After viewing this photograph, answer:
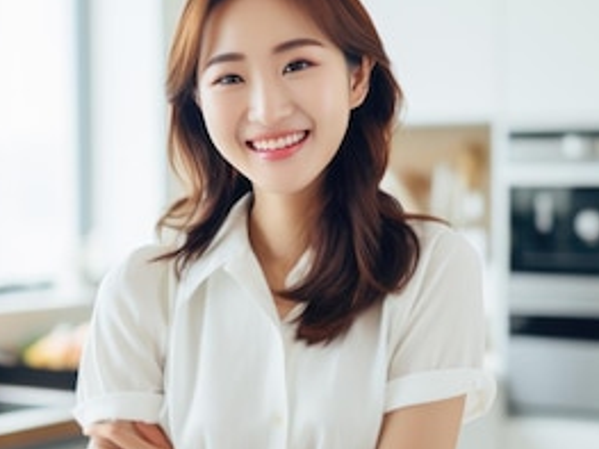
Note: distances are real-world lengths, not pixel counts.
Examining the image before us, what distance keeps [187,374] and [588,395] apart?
10.1 ft

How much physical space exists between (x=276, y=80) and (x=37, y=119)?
12.0 ft

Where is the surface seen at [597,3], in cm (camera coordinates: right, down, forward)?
(83, -61, 433)

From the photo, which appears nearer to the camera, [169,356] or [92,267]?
[169,356]

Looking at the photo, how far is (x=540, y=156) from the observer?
4.45m

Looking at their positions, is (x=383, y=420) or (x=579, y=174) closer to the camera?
(x=383, y=420)

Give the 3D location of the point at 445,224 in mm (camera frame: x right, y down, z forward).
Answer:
(143, 0, 1531)

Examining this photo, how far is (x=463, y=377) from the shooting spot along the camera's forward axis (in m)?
1.47

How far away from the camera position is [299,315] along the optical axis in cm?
148

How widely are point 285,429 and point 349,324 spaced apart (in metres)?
0.12

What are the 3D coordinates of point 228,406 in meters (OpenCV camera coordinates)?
(-0.07, 0.17, 1.47)

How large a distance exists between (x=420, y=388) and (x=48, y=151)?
146 inches

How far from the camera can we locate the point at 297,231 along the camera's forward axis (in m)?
1.54

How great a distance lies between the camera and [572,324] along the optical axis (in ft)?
14.6

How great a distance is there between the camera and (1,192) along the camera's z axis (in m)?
4.84

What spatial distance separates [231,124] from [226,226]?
14cm

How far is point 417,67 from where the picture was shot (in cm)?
464

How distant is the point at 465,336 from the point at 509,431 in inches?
120

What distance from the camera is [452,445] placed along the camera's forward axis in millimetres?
1467

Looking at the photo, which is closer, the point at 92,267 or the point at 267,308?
the point at 267,308

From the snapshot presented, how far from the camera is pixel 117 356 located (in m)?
1.52
